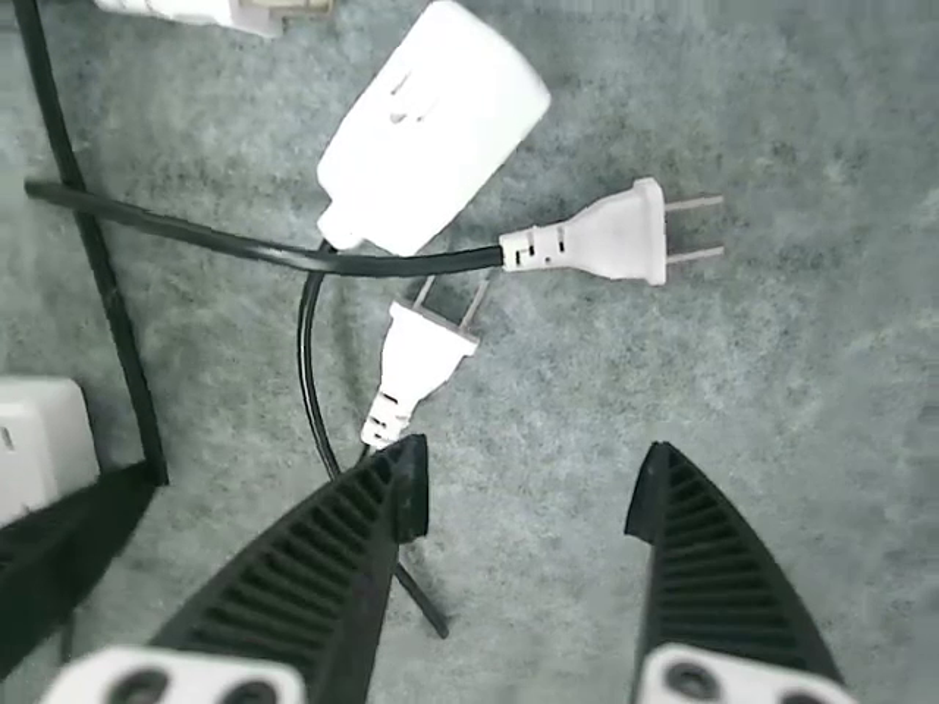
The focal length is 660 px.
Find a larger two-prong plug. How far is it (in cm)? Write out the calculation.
Pixel: (609, 242)
Edges: (608, 277), (616, 194)
Span in pixels = √((616 - 608)² + (277 - 194)²) = 83 px
Actual span ≈ 2.0 cm
Distance from the camera = focal length · actual span / span in pixels = 660 · 2.0 / 83 = 15.9 cm
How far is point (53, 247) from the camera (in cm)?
17.8
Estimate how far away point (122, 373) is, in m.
0.186
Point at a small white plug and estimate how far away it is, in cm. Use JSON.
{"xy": [418, 360], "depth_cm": 16.9}
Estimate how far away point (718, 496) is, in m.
0.111
